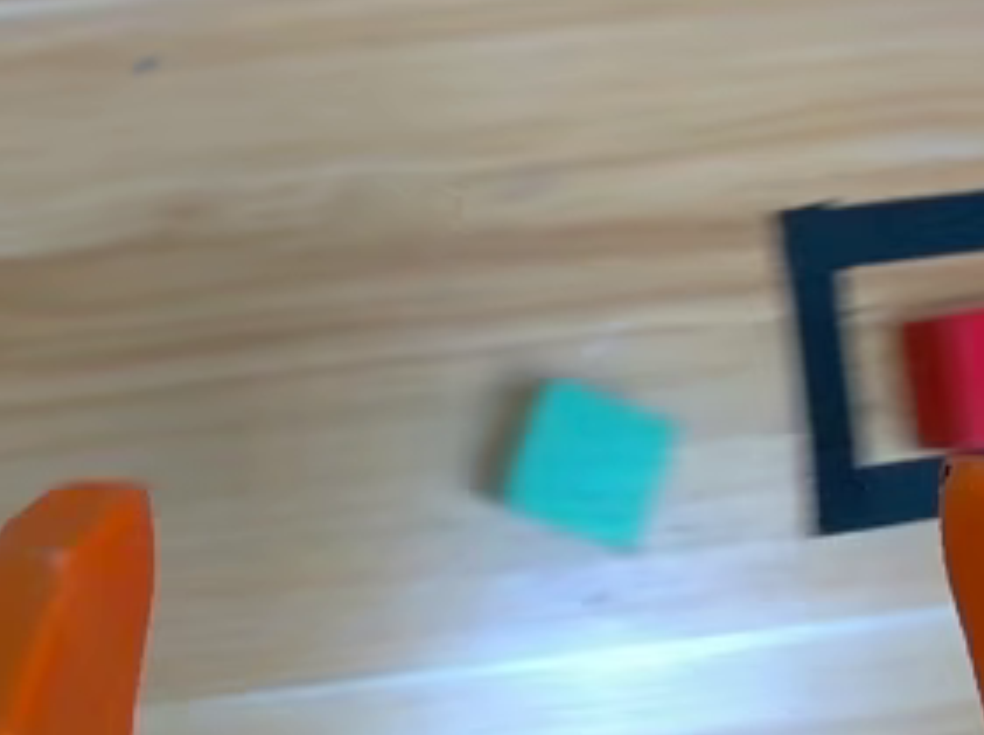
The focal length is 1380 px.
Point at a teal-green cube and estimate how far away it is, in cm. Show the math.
Position in the image: (590, 460)
Endpoints: (518, 437), (660, 488)
Apparent span = √((660 − 518)² + (488 − 437)²) = 151 px
Physical span ≈ 4.2 cm
Depth = focal length × physical span ÷ apparent span = 1380 × 4.2 ÷ 151 = 38.4 cm
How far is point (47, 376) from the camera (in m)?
0.418
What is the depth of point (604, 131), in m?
0.431
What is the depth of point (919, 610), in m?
0.435
